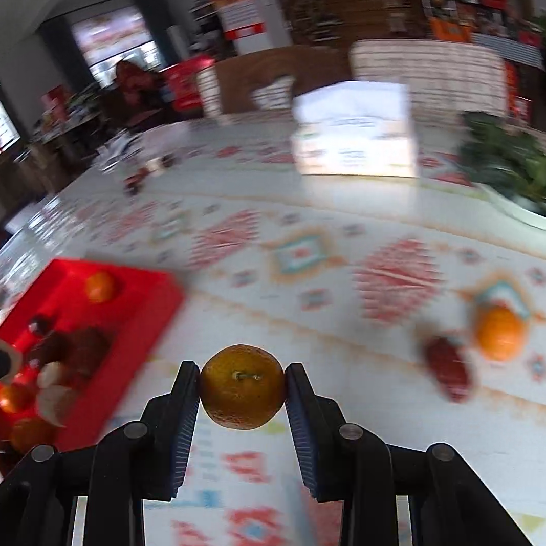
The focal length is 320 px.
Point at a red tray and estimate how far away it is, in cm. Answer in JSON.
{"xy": [136, 340], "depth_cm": 24.2}
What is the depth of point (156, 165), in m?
0.566
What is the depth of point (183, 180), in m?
0.492
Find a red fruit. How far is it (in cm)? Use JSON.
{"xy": [448, 368], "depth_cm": 16.7}
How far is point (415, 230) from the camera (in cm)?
25.9
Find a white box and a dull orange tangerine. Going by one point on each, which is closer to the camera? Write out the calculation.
White box: pixel (353, 142), depth ≈ 31.1 cm
Dull orange tangerine: pixel (243, 386), depth ≈ 10.5 cm
Compare the depths: 10.5 < 31.1
Closer to the camera: dull orange tangerine
